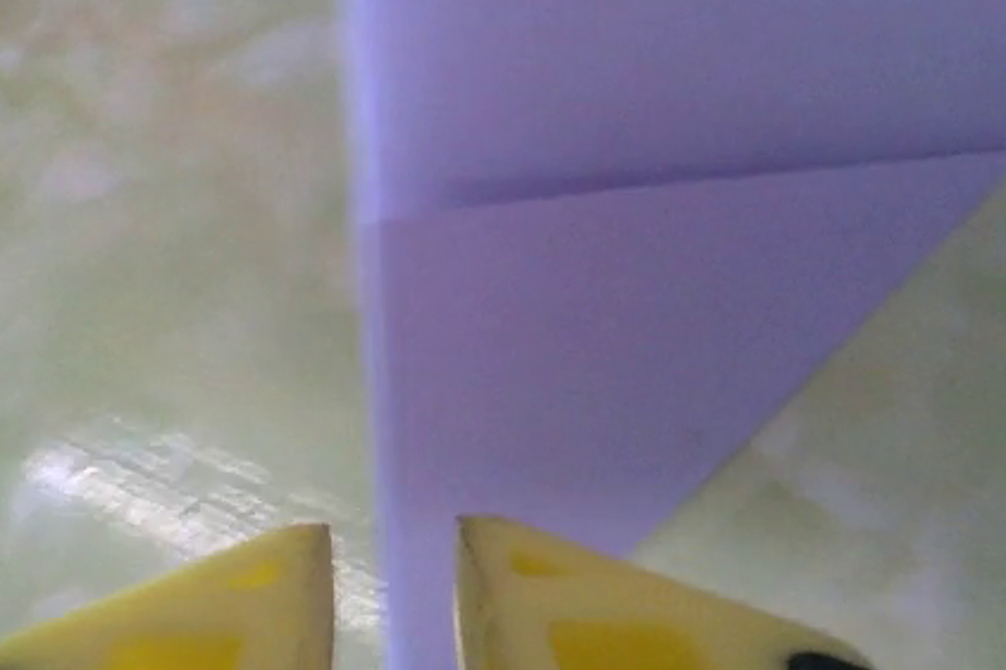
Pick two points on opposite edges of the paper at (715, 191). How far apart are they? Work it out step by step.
Actual span ≈ 9.5 cm
Edge pixels: (361, 191), (988, 191)
Apparent span = 988 − 361 = 627 px
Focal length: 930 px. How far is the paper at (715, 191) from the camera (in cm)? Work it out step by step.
Distance from the camera = focal length × actual span / apparent span = 930 × 9.5 / 627 = 14.1 cm
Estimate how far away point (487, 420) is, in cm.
14.9
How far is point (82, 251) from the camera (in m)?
0.17
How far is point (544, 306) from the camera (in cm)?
14.7
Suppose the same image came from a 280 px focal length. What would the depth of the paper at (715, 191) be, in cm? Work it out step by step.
Distance from the camera = focal length × actual span / apparent span = 280 × 9.5 / 627 = 4.2 cm
